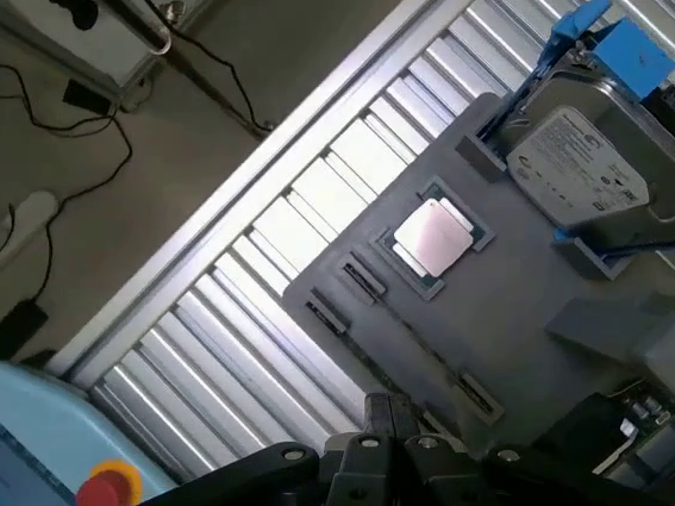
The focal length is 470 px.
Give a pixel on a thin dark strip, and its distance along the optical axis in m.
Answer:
(377,372), 0.325 m

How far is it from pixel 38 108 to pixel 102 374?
4.192 feet

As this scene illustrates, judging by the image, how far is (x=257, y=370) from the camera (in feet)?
1.121

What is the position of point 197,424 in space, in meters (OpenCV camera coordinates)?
(-0.103, 0.127, 0.345)

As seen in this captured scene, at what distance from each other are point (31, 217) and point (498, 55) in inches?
53.94

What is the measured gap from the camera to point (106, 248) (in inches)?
50.56

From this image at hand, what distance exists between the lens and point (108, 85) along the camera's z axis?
111.7 centimetres

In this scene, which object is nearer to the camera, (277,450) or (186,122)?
(277,450)

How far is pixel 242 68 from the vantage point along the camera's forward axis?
122.1 centimetres

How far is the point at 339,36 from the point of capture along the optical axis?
118.9 cm

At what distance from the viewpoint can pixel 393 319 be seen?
12.76 inches

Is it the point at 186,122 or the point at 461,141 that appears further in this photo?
the point at 186,122

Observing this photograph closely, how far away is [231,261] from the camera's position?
1.136 ft

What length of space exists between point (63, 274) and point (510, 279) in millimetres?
1310

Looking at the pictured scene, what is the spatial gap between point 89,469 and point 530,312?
31.5 centimetres

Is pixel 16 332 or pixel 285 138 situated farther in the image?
pixel 16 332

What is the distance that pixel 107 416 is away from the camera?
351 millimetres

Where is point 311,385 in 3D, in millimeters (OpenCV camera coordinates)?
(-19, 96, 338)
